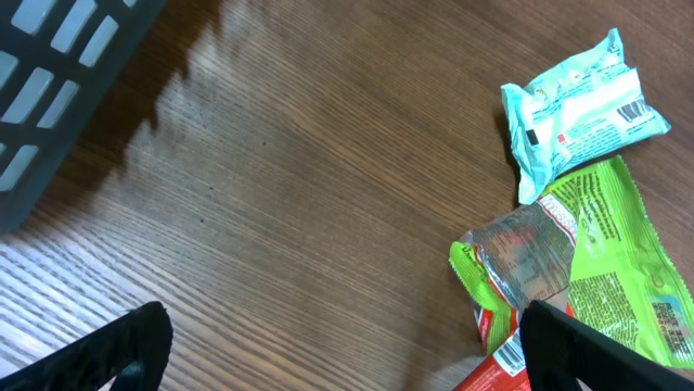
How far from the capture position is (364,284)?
9.67 inches

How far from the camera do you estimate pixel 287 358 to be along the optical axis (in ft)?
0.787

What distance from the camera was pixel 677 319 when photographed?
226 mm

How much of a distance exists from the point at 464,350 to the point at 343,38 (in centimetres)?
23.8

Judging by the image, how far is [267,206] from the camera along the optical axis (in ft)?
0.775

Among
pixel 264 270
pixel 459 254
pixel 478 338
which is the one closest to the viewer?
pixel 459 254

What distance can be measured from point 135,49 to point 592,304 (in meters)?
0.346

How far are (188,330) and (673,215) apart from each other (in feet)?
1.227

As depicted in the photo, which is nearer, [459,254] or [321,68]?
[459,254]

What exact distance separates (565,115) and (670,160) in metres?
0.125

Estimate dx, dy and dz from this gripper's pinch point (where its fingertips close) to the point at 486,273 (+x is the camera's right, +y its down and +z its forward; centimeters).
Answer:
(8.5, 1.3, 11.8)

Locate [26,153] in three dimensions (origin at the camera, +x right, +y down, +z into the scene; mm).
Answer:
(-156, -21, 169)

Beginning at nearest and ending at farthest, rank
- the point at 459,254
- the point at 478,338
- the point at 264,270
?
the point at 459,254 → the point at 264,270 → the point at 478,338

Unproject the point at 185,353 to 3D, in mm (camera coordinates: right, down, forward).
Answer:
(-108, 104, 232)

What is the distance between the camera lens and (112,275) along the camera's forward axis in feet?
0.738

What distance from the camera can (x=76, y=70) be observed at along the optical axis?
169mm

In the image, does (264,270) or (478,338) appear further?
(478,338)

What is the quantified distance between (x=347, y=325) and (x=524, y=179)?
6.19 inches

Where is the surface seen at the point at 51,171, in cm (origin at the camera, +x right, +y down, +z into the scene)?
(-18.2, -1.6, 21.4)

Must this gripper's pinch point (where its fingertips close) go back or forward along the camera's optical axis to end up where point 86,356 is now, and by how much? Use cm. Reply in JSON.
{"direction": "back", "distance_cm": 2.9}

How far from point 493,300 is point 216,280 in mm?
179

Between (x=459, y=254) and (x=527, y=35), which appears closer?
(x=459, y=254)

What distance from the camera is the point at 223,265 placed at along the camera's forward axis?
23.3 cm

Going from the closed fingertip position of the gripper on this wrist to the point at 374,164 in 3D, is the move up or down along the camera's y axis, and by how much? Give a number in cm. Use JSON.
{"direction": "up", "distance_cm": 5.6}

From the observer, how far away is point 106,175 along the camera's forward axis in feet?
0.733

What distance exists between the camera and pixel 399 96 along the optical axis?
246mm

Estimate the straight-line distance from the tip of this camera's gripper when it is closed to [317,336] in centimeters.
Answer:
16.1
